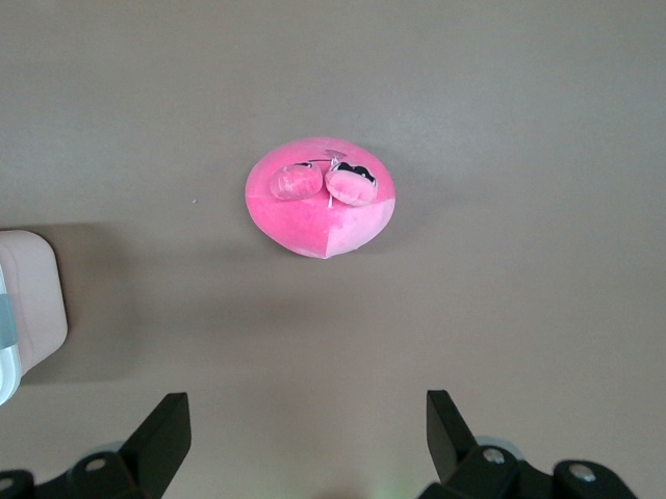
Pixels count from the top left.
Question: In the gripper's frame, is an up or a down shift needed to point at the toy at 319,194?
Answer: Go up.

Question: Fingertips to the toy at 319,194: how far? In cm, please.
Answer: Close to 29.5 centimeters.

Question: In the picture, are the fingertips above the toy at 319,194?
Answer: No.

